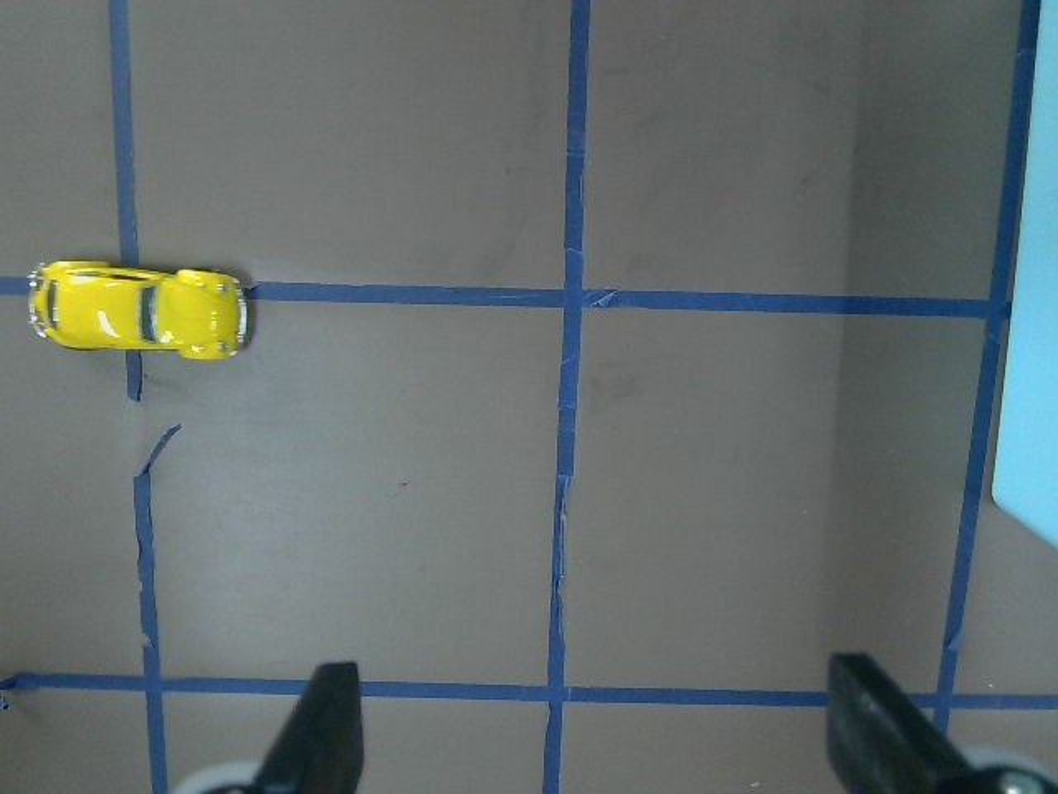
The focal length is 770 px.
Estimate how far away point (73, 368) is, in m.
0.437
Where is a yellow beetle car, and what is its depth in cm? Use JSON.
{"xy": [86, 305], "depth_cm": 40.1}
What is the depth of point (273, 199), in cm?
42.0
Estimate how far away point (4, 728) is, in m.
0.477
